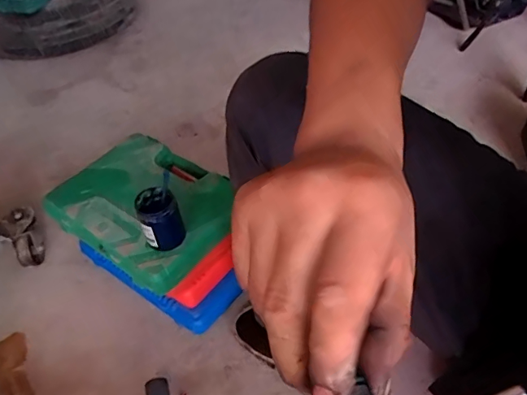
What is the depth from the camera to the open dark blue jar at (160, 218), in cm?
66.3
